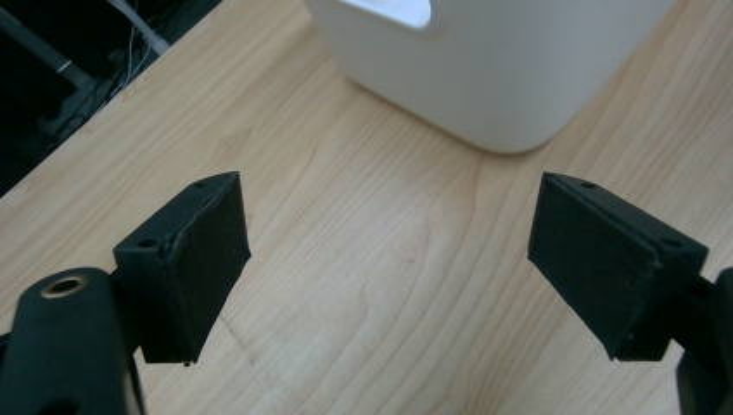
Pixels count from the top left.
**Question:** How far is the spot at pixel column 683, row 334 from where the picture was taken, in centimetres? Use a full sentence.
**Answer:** The range from the camera to the spot at pixel column 683, row 334 is 6.6 centimetres.

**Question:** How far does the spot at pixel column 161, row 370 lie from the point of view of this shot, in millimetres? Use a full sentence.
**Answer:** The estimated depth of the spot at pixel column 161, row 370 from the camera is 218 millimetres.

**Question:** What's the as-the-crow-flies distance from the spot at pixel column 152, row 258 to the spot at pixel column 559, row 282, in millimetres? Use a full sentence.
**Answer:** A straight line from the spot at pixel column 152, row 258 to the spot at pixel column 559, row 282 would be 90 millimetres long.

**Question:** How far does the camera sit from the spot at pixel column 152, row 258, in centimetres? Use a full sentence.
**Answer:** The spot at pixel column 152, row 258 lies at roughly 6.5 centimetres from the camera.

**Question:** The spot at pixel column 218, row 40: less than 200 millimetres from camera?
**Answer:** nope

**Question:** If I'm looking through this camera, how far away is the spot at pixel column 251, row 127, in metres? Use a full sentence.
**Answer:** In camera coordinates, the spot at pixel column 251, row 127 has a depth of 0.290 metres.

